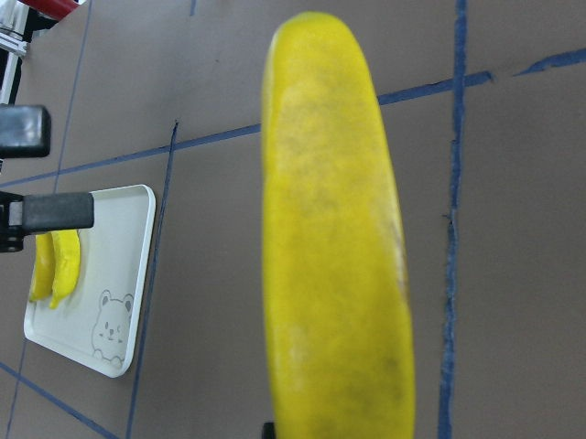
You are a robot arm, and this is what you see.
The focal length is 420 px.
### What's the camera's distance to the surface at (x=287, y=335)?
4 in

### What's the camera's distance to the surface at (x=437, y=262)?
13 in

### What's the camera's distance to the surface at (x=407, y=181)?
14 in

### What's the camera's distance to the surface at (x=430, y=38)?
14 in

### What's the camera's distance to the surface at (x=49, y=88)?
39 in

### What's the camera's distance to the surface at (x=476, y=116)?
13 in

### Depth estimate for the surface at (x=233, y=412), please.
17 in

### So how far is the surface at (x=233, y=412) from the surface at (x=437, y=262)?
10 in

